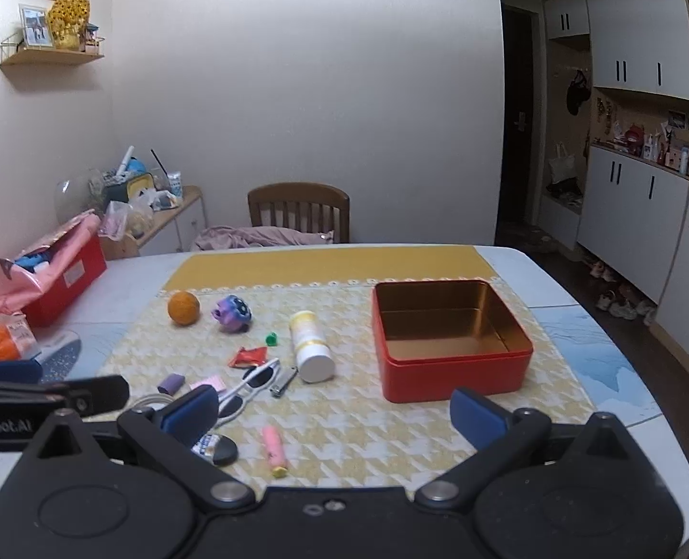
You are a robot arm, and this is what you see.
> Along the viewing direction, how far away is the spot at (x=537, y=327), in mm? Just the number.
520
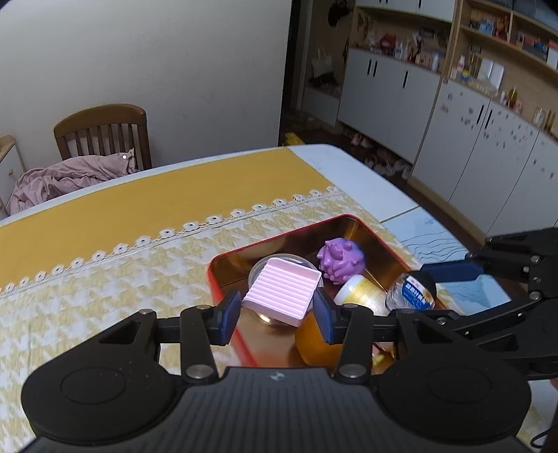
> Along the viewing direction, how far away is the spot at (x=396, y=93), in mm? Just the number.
1795
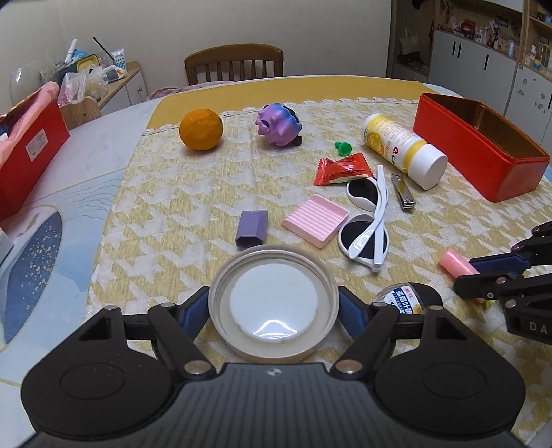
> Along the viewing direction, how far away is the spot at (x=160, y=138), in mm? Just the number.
354
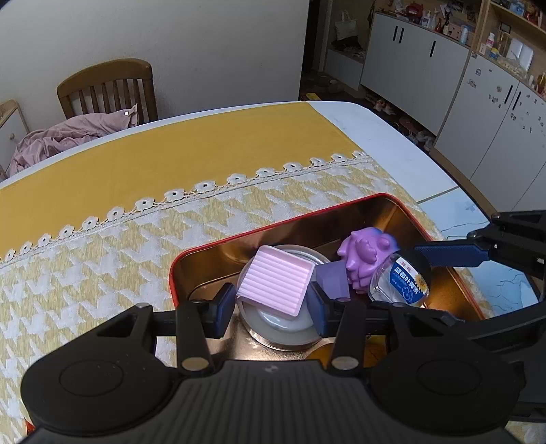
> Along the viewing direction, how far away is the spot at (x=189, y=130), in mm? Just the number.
347
